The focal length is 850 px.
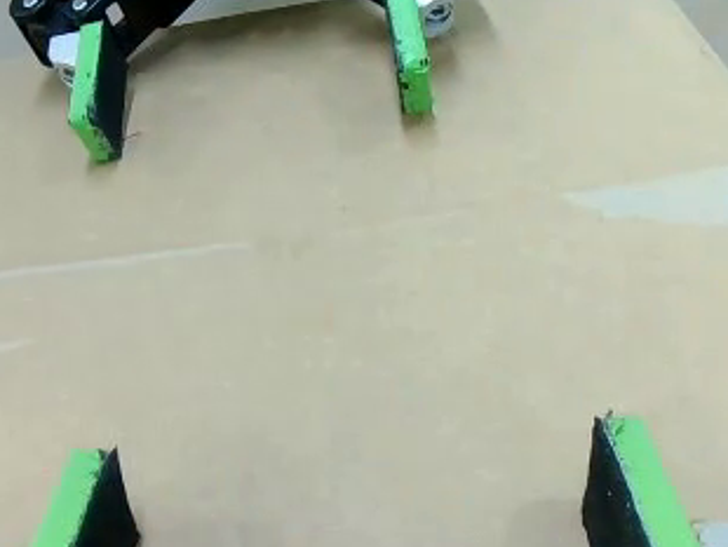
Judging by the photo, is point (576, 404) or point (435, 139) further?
point (435, 139)

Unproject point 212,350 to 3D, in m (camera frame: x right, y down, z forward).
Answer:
(-0.031, 0.016, 0.175)

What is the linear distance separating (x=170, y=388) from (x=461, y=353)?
5.9 cm

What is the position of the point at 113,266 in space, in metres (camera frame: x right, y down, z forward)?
(-0.059, -0.001, 0.197)

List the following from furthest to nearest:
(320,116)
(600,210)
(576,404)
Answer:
(320,116), (600,210), (576,404)

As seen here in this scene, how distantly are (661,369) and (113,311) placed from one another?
0.12 m

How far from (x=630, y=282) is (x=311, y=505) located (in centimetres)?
8.2

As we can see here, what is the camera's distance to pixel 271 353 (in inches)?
6.82

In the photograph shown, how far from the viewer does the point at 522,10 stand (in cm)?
27.0

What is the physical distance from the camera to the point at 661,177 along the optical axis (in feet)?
0.65

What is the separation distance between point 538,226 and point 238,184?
77mm

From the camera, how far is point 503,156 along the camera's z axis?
0.21m

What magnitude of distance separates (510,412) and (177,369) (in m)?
0.07

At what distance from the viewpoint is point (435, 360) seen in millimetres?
168

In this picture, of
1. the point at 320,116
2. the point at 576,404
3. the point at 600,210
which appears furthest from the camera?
the point at 320,116

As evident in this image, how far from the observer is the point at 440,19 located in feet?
0.83

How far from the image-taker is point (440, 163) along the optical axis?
8.52 inches

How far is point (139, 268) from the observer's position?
0.20 m

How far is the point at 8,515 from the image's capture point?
0.15 m

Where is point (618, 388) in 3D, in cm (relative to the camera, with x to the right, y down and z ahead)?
(4.9, 2.2, 15.9)

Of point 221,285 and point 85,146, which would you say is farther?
point 85,146

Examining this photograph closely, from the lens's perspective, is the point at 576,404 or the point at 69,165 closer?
the point at 576,404

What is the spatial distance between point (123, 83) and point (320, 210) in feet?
0.29
